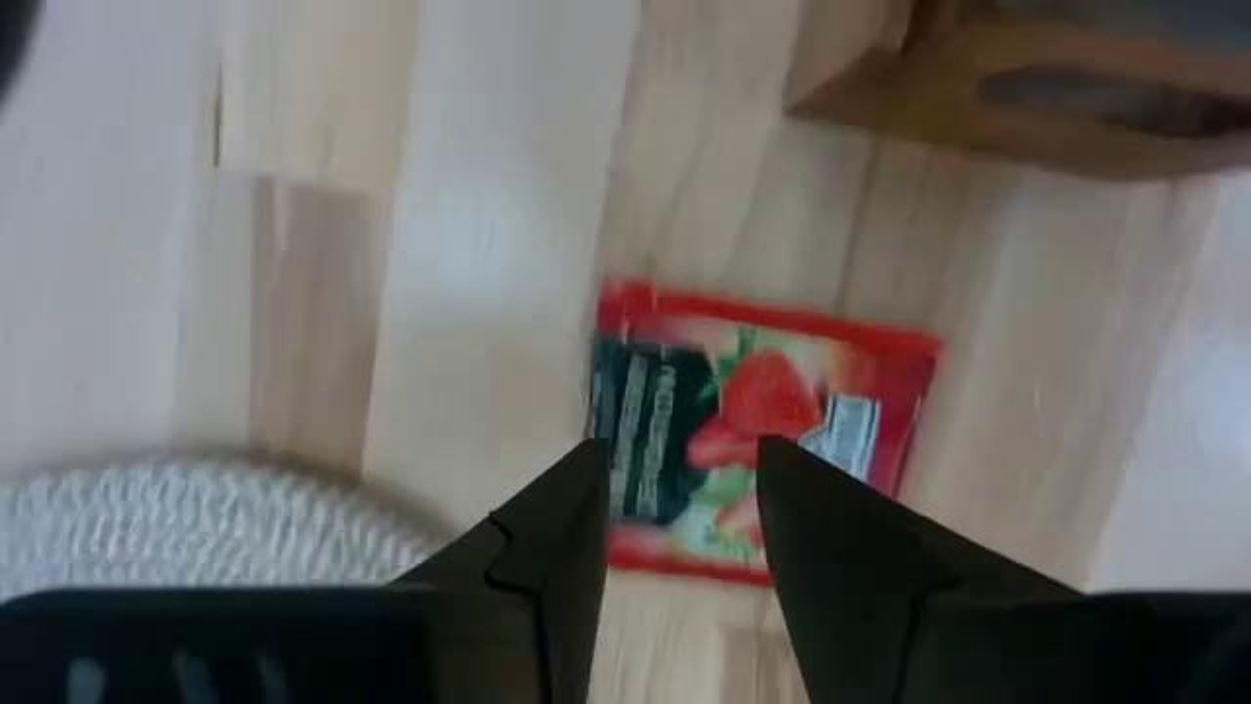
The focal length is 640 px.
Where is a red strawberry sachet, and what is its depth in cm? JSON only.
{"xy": [718, 372], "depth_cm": 13.8}
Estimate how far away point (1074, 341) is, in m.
0.14
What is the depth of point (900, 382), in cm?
13.9
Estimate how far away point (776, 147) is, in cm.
13.3
